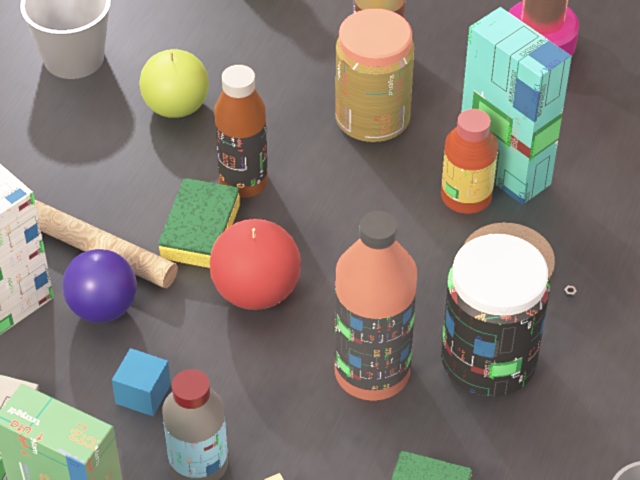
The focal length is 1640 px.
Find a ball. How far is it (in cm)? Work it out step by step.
Position in the image: (99, 285)
Endpoints: (62, 286), (136, 286)
Span in pixels = 136 - 62 = 74 px
Physical span ≈ 6.6 cm
Depth = focal length × physical span / span in pixels = 1640 × 6.6 / 74 = 146.3 cm
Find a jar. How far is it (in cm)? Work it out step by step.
Position in the image: (374, 75)
Endpoints: (373, 141), (375, 9)
Span in pixels = √((375 - 373)² + (141 - 9)²) = 132 px
Physical span ≈ 13.2 cm
Depth = focal length × physical span / span in pixels = 1640 × 13.2 / 132 = 164.0 cm
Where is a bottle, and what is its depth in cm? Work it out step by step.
Position in the image: (469, 163)
Endpoints: (444, 158), (495, 163)
Span in pixels = √((495 - 444)² + (163 - 158)²) = 51 px
Physical span ≈ 4.8 cm
Depth = focal length × physical span / span in pixels = 1640 × 4.8 / 51 = 154.4 cm
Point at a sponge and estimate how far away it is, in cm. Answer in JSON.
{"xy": [198, 221], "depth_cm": 154.7}
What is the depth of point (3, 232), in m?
1.410
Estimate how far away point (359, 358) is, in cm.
140.2
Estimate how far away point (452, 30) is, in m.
1.756
